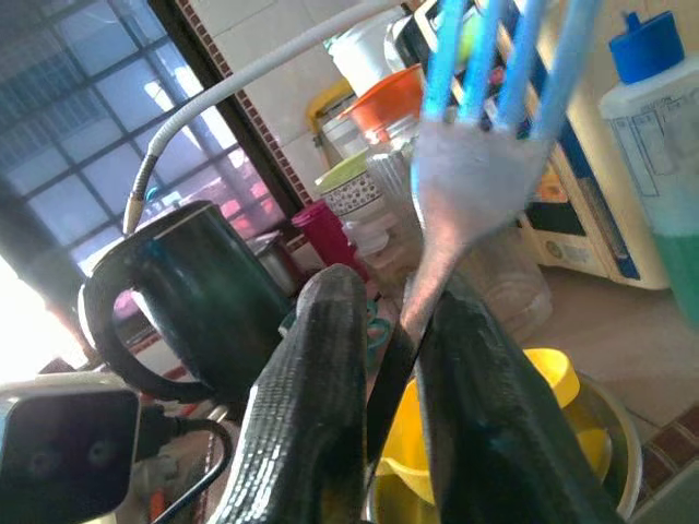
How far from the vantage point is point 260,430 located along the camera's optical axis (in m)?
0.058

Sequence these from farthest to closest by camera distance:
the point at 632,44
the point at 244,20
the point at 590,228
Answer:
the point at 244,20 > the point at 590,228 > the point at 632,44

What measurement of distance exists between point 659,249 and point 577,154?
0.081 m

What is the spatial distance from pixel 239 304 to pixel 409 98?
11.41 inches

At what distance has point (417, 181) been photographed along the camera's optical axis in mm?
85

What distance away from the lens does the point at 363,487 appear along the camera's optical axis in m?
0.067

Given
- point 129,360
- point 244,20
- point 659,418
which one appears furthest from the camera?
point 244,20

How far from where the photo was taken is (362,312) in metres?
0.079

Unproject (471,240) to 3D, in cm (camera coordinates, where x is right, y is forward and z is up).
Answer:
(2.2, 7.9, 0.3)

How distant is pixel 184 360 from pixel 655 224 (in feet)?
1.538

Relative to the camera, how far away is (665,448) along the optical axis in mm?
241

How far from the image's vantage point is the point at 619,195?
29.0 centimetres

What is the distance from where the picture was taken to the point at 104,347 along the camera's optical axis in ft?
1.453

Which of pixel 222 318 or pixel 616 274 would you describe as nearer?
pixel 616 274

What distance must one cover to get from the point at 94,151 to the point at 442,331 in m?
1.068

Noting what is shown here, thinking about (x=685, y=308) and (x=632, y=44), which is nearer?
(x=632, y=44)

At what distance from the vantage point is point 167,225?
0.470 m

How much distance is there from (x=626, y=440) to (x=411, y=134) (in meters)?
0.247

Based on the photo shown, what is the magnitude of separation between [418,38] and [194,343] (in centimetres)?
39.4

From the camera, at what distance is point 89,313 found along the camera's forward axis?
443 mm

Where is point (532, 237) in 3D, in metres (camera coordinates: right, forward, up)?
(0.176, 0.421, 0.018)

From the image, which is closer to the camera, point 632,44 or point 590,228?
point 632,44

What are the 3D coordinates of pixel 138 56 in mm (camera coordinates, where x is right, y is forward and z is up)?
(-445, 912, 419)
